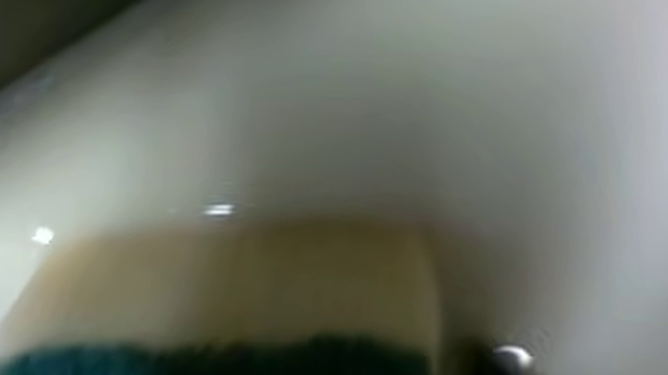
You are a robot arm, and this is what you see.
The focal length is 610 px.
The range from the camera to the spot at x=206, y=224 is 8.8 centimetres.
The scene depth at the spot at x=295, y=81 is 8.2 centimetres.
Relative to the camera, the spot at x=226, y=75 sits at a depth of 8.0 centimetres.
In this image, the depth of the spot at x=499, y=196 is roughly 9.0 centimetres.
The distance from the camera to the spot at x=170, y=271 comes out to 8.2 centimetres.
